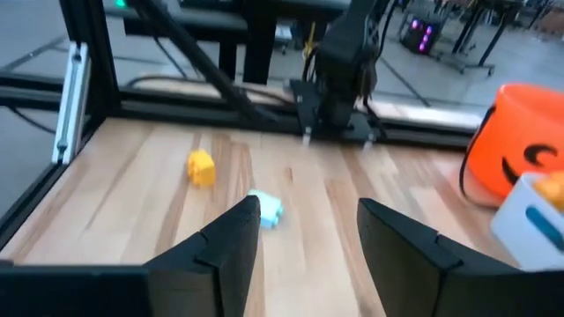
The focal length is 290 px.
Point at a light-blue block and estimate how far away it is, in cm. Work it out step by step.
Location: (270, 203)
Edge pixels: (262, 191), (276, 225)
Apparent size = sqrt((276 - 262)^2 + (225 - 191)^2) = 37 px
Physical size ≈ 4.4 cm
Depth = focal length * physical size / apparent size = 290 * 4.4 / 37 = 34.5 cm
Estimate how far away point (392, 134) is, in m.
0.509
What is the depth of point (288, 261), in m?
0.292
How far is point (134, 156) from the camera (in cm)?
37.3
